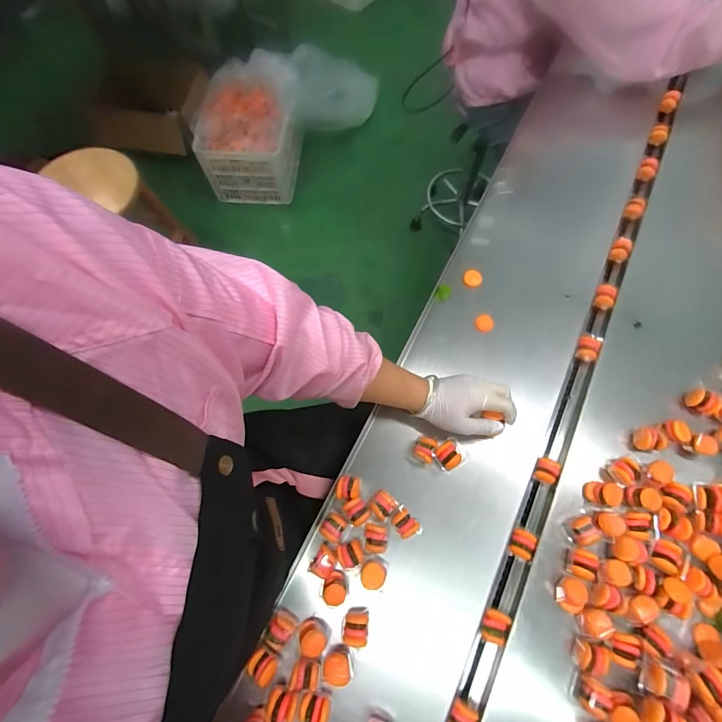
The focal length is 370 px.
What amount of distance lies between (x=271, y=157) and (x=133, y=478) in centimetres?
145.1

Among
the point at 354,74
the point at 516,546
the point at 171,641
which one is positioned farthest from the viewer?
the point at 354,74

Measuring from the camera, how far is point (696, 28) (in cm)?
62.9

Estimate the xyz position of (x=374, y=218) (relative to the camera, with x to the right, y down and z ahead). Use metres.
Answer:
(0.059, -0.639, 1.656)

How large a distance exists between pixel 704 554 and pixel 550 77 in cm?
91.7

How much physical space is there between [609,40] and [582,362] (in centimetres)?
62.1

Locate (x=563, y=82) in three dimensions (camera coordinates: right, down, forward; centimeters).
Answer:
(43.6, -60.0, 79.7)

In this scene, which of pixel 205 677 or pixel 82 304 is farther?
pixel 205 677

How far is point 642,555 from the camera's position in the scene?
44.4 centimetres

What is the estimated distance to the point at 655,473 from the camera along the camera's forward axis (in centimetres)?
48.4

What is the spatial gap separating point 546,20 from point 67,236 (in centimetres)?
101.8

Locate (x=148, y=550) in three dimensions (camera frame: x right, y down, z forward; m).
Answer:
(-0.132, 0.118, 0.231)

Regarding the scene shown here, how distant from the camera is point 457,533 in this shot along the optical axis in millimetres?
1087

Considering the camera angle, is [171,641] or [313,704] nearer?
[171,641]

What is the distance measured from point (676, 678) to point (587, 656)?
0.262ft

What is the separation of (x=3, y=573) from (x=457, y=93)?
1255mm

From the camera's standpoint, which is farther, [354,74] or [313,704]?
[354,74]

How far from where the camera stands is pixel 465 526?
1.109 m

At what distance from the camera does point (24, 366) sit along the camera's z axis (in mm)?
191

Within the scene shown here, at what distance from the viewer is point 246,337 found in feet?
1.091

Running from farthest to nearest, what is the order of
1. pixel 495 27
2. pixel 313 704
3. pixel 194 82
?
pixel 194 82, pixel 495 27, pixel 313 704

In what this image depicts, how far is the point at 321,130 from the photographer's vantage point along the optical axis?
1.577 meters

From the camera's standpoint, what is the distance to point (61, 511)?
0.592 feet
